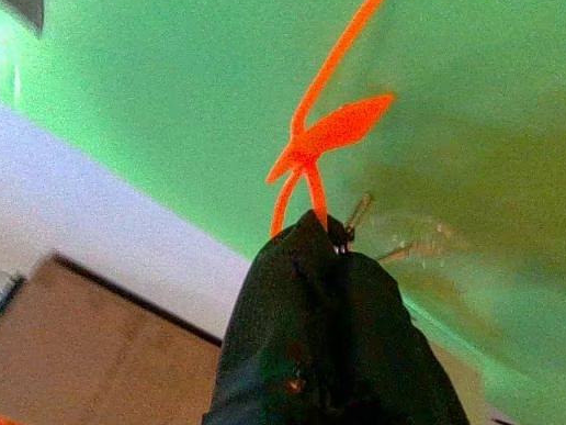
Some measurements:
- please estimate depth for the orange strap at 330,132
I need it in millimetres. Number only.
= 90
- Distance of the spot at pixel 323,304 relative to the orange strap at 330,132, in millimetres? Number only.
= 36
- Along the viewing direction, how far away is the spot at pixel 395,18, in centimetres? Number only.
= 7.3
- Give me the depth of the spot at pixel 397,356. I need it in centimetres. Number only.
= 6.5
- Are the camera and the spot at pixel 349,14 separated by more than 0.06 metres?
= Yes.
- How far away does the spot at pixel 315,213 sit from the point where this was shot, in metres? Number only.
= 0.088
